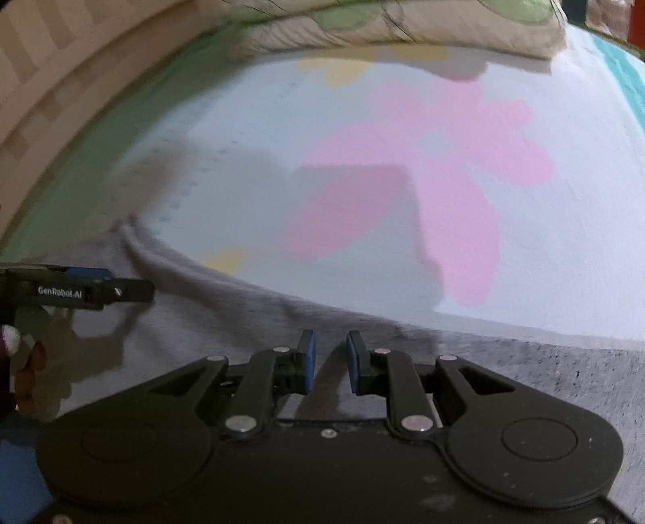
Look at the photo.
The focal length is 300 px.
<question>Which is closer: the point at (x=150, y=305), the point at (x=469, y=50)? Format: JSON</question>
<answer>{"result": "point at (x=150, y=305)"}</answer>
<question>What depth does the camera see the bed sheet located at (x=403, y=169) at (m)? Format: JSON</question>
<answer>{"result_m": 0.224}</answer>
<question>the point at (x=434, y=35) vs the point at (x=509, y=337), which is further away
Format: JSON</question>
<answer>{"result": "point at (x=434, y=35)"}</answer>
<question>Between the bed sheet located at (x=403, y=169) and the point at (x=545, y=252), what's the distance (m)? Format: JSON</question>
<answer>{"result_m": 0.126}</answer>
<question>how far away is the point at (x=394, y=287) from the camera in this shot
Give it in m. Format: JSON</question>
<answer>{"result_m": 0.179}</answer>
